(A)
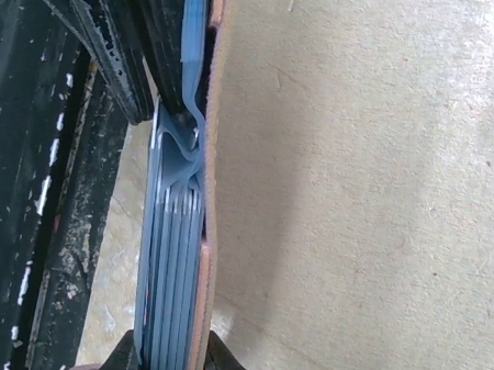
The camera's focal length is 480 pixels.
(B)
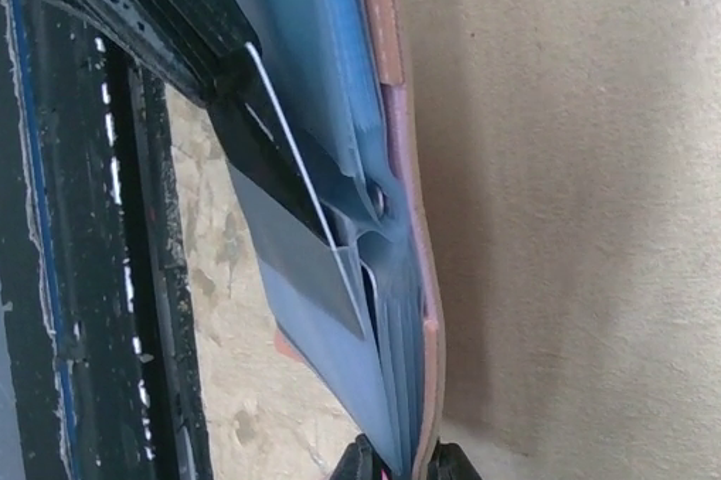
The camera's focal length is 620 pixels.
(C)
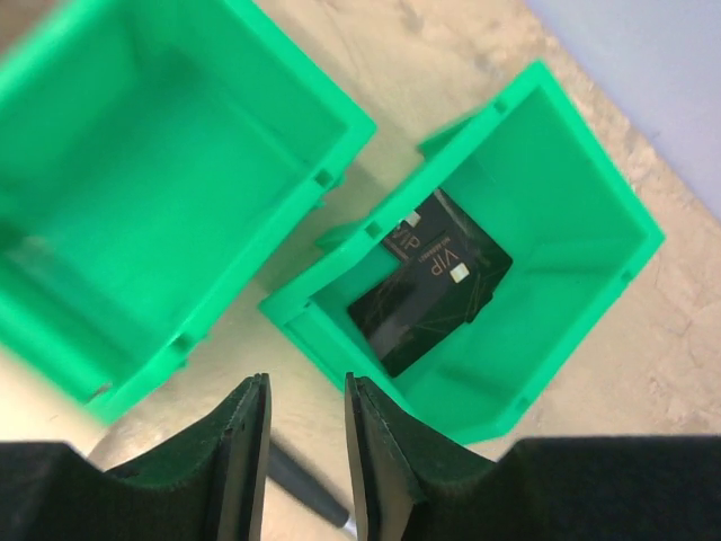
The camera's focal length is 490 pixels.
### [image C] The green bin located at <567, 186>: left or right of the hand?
right

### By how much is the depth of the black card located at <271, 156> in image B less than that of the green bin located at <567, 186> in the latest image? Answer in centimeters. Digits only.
16.2

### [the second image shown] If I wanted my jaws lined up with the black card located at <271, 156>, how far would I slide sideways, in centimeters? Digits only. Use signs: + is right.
-2.5

